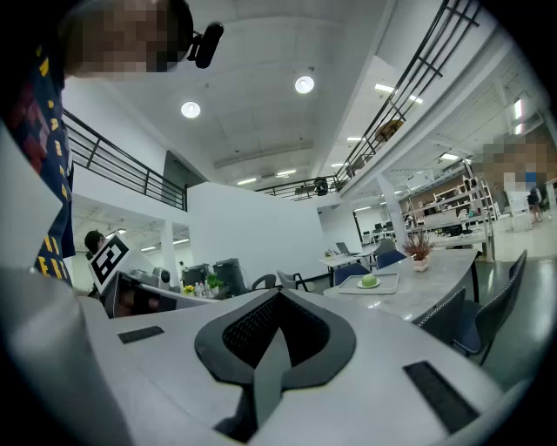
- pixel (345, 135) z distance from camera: 4.618 meters
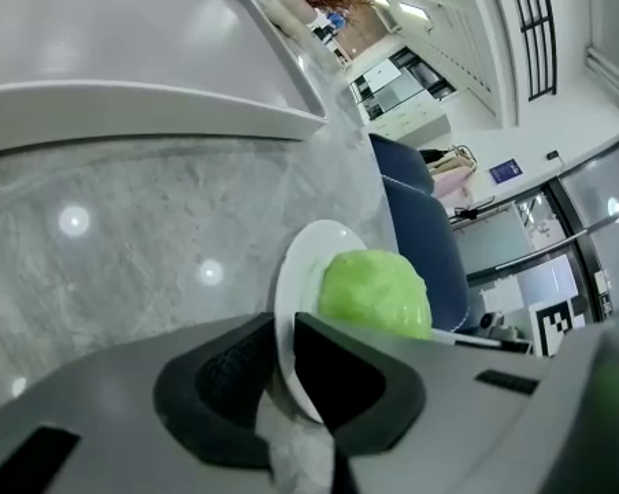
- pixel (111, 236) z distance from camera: 0.061 meters
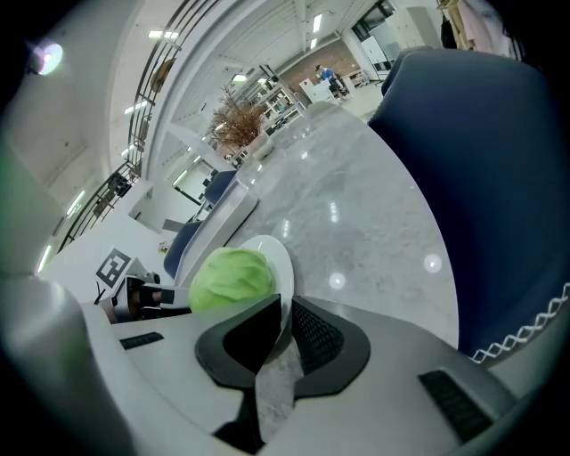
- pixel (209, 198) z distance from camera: 0.741 meters
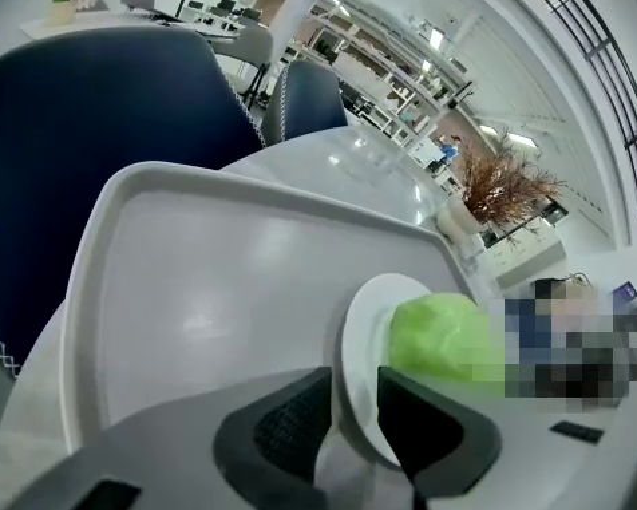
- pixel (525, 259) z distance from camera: 2.357 meters
